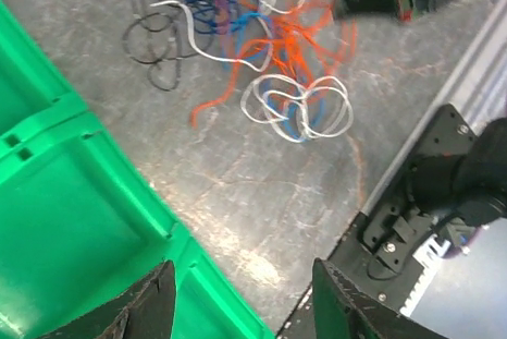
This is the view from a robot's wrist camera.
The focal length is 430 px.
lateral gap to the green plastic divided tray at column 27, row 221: 16.3 cm left
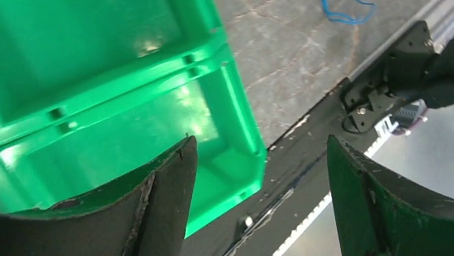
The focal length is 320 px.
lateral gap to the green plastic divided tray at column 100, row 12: 13.3 cm left
